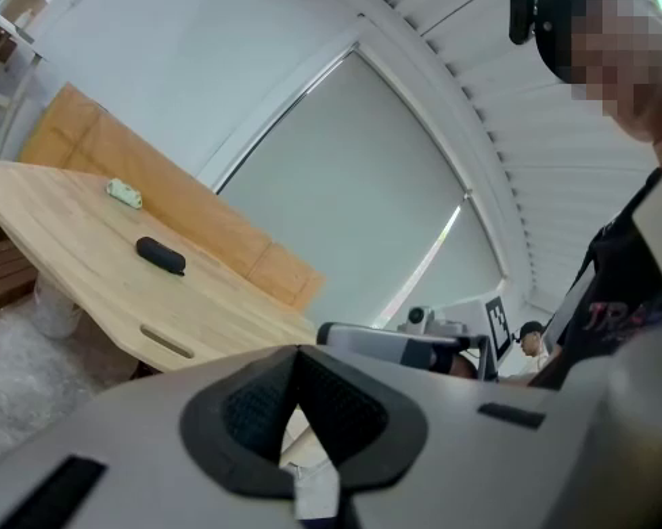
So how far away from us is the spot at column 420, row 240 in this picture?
approximately 177.1 centimetres
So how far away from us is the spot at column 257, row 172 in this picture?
approximately 108.4 centimetres
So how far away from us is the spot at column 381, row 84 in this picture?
approximately 127.4 centimetres
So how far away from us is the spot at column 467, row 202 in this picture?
approximately 197.1 centimetres
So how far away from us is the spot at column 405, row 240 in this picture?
approximately 169.4 centimetres
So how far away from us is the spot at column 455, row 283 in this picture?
approximately 216.1 centimetres
